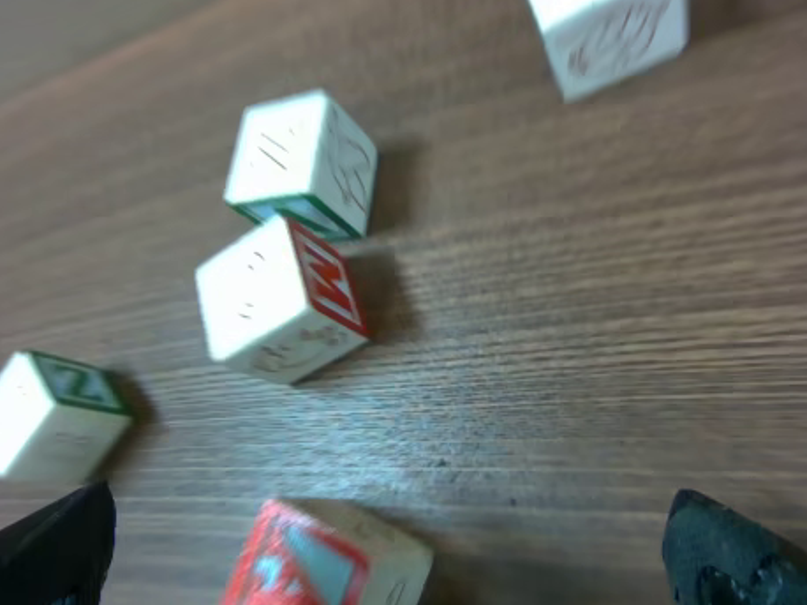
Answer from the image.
1. How much more forward travel do the fingers need to be level with the whitish drawn-on cube at (307, 157)? Report lengths in inches. No need to be exact. Digits only.
3
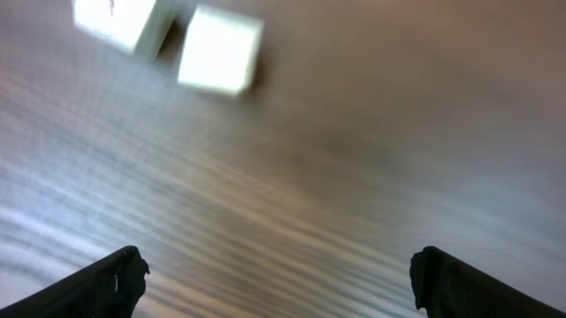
2. How much more forward travel do the fingers need to be level with the whitish block at (128, 23)? Report lengths in inches. No need to be exact. Digits only.
3
